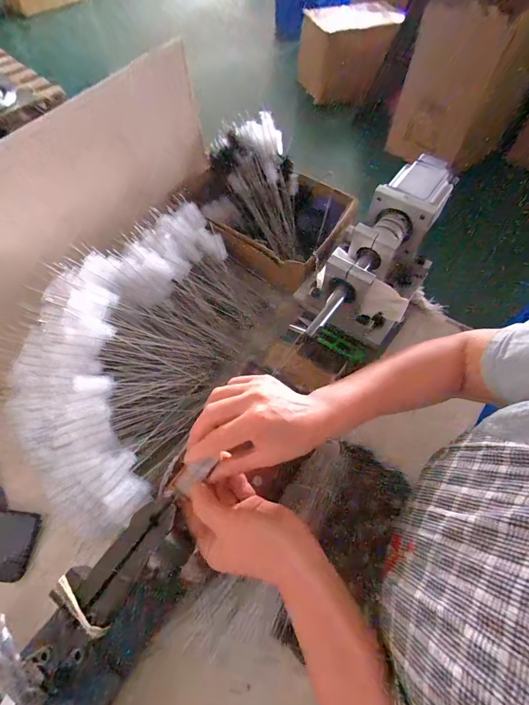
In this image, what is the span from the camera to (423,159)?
1.640 feet

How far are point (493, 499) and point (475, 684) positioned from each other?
110mm

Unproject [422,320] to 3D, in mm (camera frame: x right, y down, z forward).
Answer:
(270, -54, 593)

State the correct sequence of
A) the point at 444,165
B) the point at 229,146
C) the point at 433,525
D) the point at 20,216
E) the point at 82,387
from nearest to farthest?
the point at 433,525, the point at 82,387, the point at 20,216, the point at 444,165, the point at 229,146

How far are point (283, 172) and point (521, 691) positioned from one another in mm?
680

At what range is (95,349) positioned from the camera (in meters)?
0.409

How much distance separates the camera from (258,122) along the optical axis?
0.608m

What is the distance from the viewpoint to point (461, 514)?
0.869ft

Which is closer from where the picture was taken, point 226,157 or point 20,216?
point 20,216

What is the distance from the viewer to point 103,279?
0.439m

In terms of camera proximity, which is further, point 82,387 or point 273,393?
point 82,387

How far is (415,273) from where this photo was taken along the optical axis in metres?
0.534

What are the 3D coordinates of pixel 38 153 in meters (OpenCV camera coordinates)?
(-0.287, -0.254, 0.441)

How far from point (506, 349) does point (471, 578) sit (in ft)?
0.633

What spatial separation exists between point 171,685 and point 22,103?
2854 millimetres

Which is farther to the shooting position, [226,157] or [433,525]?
[226,157]

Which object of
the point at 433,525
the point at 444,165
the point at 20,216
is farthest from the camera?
the point at 444,165

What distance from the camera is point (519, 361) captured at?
0.989 feet

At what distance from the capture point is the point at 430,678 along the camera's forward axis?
0.220 meters

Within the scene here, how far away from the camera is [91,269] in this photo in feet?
1.423

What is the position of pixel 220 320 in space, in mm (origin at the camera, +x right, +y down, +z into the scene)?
(-69, -50, 547)

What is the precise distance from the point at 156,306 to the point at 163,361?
0.078 m

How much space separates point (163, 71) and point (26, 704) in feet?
2.378
